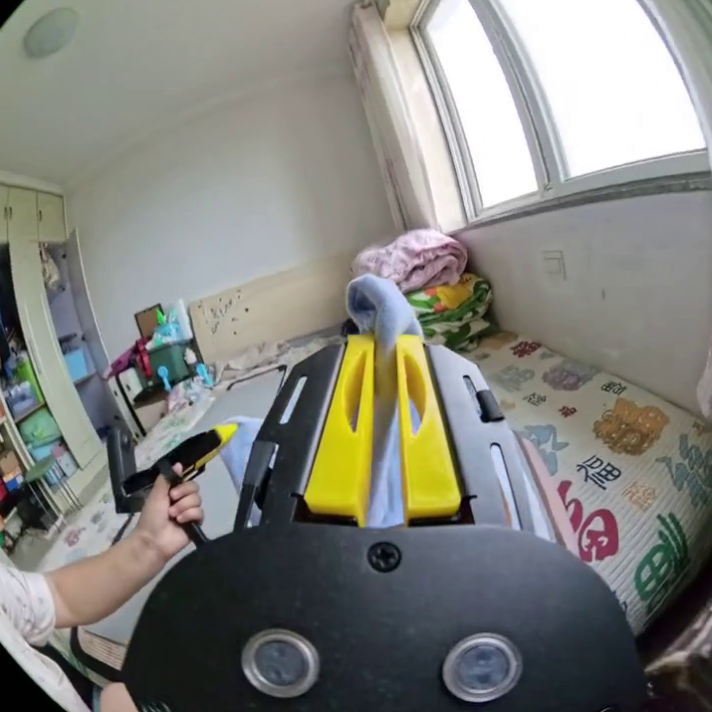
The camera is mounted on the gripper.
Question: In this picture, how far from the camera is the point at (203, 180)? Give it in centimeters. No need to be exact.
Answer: 335 centimeters

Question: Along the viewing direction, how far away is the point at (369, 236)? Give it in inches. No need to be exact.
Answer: 151 inches

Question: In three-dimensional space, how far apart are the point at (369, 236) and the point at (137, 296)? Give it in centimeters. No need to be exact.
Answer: 383 centimeters

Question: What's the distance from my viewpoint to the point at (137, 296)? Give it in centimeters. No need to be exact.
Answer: 377 centimeters

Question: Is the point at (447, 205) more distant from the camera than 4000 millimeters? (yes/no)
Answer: No

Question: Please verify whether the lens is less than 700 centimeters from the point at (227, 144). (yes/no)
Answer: Yes

